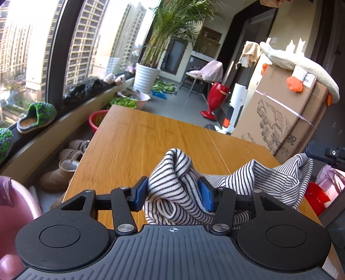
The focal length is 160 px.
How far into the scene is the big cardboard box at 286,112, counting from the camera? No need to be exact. The big cardboard box at 286,112 appears at a camera distance of 587 millimetres.
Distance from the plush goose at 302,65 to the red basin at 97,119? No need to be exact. The straight-line distance between the red basin at 97,119 and the plush goose at 302,65 is 1282 millimetres.
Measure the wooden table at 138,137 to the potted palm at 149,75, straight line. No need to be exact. A string stretched from the wooden table at 138,137 to the potted palm at 149,75 would measure 1763 millimetres.
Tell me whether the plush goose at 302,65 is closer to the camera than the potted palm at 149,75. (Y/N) Y
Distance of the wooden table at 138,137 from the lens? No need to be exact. The camera is separated from the wooden table at 138,137 by 305 millimetres.
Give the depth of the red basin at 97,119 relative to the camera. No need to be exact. In camera coordinates, the red basin at 97,119 has a depth of 1083 millimetres.
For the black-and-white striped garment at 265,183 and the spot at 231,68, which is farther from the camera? For the black-and-white striped garment at 265,183 versus the spot at 231,68, the deeper object is the spot at 231,68.
